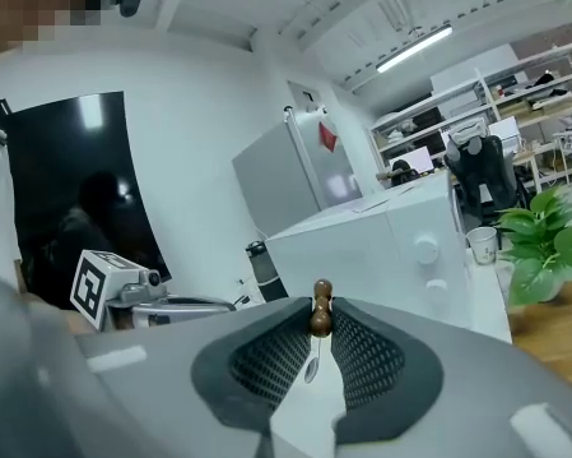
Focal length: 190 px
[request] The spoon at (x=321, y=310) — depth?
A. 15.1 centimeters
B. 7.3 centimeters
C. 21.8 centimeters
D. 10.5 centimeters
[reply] D. 10.5 centimeters
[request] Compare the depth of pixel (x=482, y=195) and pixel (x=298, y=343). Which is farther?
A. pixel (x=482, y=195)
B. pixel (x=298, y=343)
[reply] A. pixel (x=482, y=195)
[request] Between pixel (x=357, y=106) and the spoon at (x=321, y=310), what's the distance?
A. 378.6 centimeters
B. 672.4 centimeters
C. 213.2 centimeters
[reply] A. 378.6 centimeters
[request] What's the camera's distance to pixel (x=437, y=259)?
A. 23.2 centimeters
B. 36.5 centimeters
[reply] A. 23.2 centimeters
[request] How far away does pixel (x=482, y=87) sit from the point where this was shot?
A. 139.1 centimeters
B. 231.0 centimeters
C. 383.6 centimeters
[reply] A. 139.1 centimeters
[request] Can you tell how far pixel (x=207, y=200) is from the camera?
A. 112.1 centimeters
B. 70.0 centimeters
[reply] A. 112.1 centimeters
